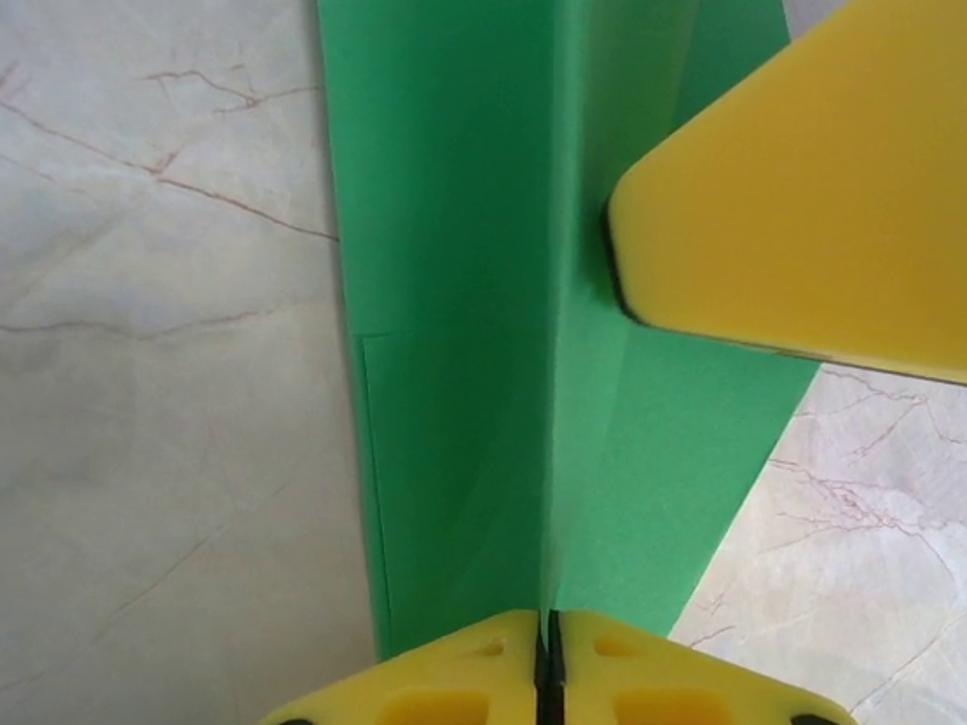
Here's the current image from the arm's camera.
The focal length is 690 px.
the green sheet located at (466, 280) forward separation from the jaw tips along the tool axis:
2.5 cm.
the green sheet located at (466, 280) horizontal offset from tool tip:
Left by 1.1 cm.
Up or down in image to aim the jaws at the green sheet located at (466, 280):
Up.
